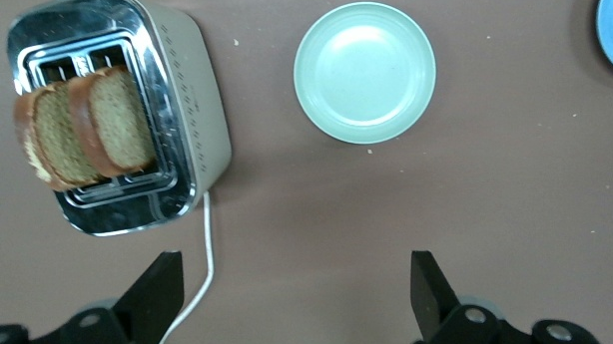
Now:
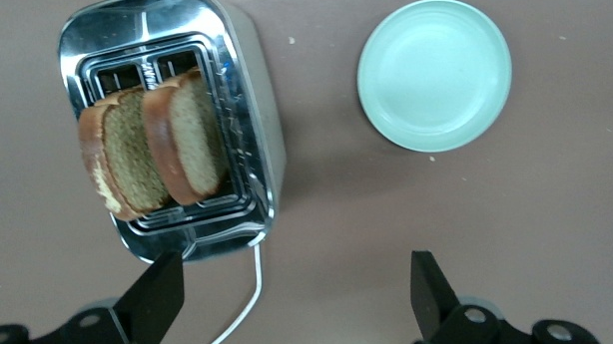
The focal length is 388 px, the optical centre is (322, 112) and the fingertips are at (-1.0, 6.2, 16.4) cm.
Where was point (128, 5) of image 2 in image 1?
[64, 6]
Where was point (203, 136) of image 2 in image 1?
[131, 119]
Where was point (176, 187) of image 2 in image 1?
[95, 159]
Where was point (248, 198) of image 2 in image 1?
[170, 175]
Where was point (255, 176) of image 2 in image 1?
[176, 155]
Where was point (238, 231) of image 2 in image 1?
[162, 204]
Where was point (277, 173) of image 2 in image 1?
[208, 158]
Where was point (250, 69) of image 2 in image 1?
[175, 63]
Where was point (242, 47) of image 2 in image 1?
[166, 43]
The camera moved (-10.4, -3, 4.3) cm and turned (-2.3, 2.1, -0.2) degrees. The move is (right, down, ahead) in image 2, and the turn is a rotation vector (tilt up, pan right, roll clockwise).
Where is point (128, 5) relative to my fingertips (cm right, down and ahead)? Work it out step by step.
Match in image 1: (64, 6)
Lens distortion: small
Without the rotation = (64, 6) rotated by (2.3, -2.1, 0.2) degrees = (40, -15)
Parallax in x = 40 - 128 = -88 px
Pixels from centre = 40 - 322 = -282 px
Depth = (focal length * move right - pixels from centre * move ahead) / parallax = (388 * (-10.4) - (-282) * 4.3) / (-88) = (-4035.2 - (-1212.6)) / (-88) = -2822.6 / (-88) = 32.1 cm
Right of the camera ≈ -16.2 cm
Down from the camera ≈ -9.0 cm
From the fingertips = (right, down, depth) - fingertips = (-16.2, -9.0, 32.1) - (-1.0, 6.2, 16.4) = (-15.2, -15.2, 15.7) cm
If I closed now, would that point be between the fingertips? no
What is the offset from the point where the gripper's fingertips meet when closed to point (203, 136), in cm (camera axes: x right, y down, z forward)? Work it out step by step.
Match in image 1: (131, 119)
Lens distortion: small
Without the rotation = (131, 119) rotated by (2.3, -2.1, 0.2) degrees = (113, 103)
Parallax in x = 113 - 203 = -90 px
Pixels from centre = 113 - 322 = -209 px
Depth = (focal length * move right - pixels from centre * move ahead) / parallax = (388 * (-10.4) - (-209) * 4.3) / (-90) = (-4035.2 - (-898.7)) / (-90) = -3136.5 / (-90) = 34.9 cm
Right of the camera = (x - centre x) * depth / focal length = (203 - 322) * 34.9 / 388 = -10.7 cm
Down from the camera = (y - centre y) * depth / focal length = (136 - 112) * 34.9 / 388 = 2.2 cm
From the fingertips = (right, down, depth) - fingertips = (-10.7, 2.2, 34.9) - (-1.0, 6.2, 16.4) = (-9.7, -4.0, 18.5) cm
If I closed now, would that point be between the fingertips? no
